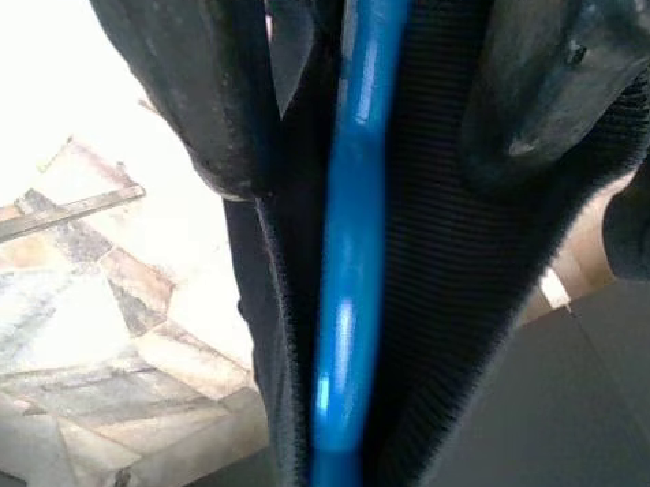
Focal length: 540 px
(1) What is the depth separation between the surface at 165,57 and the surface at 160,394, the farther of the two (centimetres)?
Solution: 125.7
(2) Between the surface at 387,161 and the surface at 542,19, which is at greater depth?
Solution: surface at 387,161
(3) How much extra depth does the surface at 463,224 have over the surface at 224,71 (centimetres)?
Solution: 3.1
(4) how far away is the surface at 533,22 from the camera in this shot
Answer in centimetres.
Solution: 6.1
